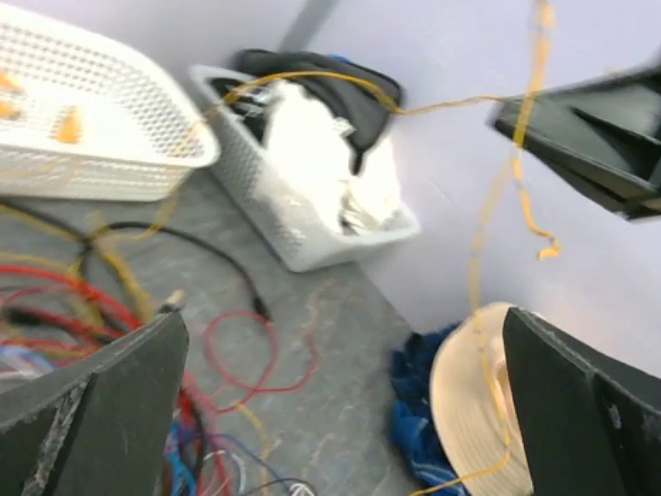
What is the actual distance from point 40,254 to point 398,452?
1.383ft

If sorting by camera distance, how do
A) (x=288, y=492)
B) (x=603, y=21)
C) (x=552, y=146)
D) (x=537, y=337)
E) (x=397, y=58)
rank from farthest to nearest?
(x=397, y=58) > (x=603, y=21) > (x=288, y=492) > (x=552, y=146) > (x=537, y=337)

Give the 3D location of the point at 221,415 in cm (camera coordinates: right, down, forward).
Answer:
(-9.9, 15.3, 50.7)

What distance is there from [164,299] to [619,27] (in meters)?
0.652

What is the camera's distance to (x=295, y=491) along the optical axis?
0.495m

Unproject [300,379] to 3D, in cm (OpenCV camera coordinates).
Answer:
(-3.2, 14.3, 60.7)

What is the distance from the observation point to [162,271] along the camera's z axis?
59.7 centimetres

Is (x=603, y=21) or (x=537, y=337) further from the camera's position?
(x=603, y=21)

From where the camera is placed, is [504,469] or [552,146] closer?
[552,146]

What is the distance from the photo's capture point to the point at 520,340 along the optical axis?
132 mm

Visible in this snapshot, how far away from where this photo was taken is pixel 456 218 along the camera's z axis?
2.751 ft

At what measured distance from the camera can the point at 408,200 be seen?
2.884ft

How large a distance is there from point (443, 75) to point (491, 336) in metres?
0.401

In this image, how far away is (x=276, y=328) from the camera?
645 millimetres

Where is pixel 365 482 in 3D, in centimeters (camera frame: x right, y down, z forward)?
(3.6, 23.7, 55.4)

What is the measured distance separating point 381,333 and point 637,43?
505mm

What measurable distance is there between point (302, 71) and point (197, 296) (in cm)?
39.0

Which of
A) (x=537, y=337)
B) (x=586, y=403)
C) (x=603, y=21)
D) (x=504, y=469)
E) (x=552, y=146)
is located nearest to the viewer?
(x=586, y=403)

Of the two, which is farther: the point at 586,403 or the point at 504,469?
the point at 504,469

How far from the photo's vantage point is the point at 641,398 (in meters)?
0.083

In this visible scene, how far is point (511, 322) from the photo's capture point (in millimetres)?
139

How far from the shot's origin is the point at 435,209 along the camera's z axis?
2.804ft

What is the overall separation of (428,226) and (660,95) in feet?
1.961
